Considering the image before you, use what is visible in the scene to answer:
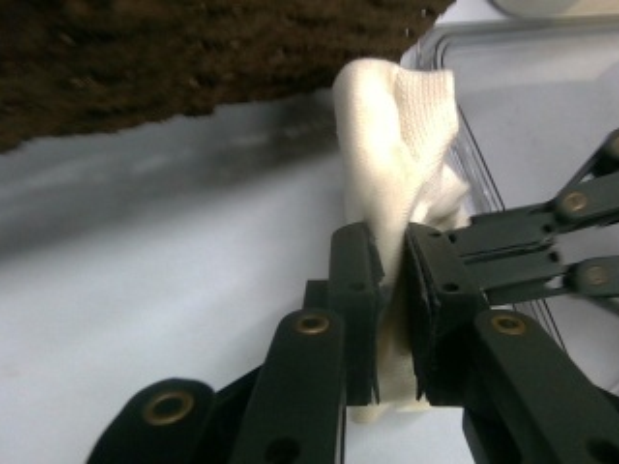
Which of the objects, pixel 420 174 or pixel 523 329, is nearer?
pixel 523 329

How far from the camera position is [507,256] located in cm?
11.0

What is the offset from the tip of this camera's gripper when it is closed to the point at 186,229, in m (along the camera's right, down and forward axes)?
(-0.057, -0.008, 0.021)

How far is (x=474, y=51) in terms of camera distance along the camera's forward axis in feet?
0.669

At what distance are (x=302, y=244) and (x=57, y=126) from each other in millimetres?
77

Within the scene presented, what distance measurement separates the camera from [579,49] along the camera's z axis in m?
0.241

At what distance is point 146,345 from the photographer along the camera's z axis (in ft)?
0.397

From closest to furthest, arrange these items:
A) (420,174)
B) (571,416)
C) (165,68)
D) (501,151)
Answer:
(571,416) < (420,174) < (165,68) < (501,151)

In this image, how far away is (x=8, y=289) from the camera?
113 mm

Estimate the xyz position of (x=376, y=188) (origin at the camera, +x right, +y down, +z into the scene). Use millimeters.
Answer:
(15, -9, 90)

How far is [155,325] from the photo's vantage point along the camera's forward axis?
0.123m

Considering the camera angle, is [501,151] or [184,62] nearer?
[184,62]

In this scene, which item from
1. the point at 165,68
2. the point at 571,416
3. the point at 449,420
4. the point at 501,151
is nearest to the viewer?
the point at 571,416

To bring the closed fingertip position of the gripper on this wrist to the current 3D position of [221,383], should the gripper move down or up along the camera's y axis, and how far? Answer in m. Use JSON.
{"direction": "down", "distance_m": 0.037}

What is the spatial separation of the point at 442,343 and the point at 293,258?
0.079 meters

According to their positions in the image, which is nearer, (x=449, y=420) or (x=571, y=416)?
(x=571, y=416)

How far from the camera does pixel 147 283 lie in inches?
4.93

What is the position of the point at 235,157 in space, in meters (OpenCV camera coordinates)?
(-0.025, -0.025, 0.144)

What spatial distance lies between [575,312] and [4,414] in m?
0.212

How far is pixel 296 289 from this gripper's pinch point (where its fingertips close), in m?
0.039

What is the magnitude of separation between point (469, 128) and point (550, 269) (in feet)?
0.317

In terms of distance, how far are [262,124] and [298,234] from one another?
0.041 meters

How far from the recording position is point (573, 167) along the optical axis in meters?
0.211

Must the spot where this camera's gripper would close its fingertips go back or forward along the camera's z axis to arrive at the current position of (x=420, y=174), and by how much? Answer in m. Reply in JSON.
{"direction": "back", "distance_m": 0.021}

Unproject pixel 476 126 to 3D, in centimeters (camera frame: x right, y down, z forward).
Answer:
(7.9, -5.0, 19.1)

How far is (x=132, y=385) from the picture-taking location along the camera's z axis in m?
0.118
